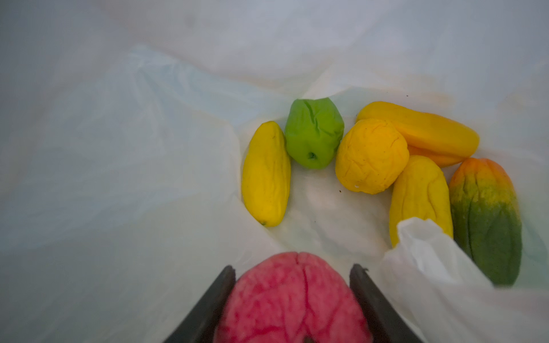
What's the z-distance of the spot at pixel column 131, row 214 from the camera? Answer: 250 millimeters.
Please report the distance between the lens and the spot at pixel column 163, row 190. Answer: 263 millimeters.
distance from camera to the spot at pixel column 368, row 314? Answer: 67 millimeters.
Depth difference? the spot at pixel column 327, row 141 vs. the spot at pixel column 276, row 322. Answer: 144 millimeters.
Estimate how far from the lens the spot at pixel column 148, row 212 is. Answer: 248 millimeters.
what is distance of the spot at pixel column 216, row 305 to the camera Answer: 64 millimeters.
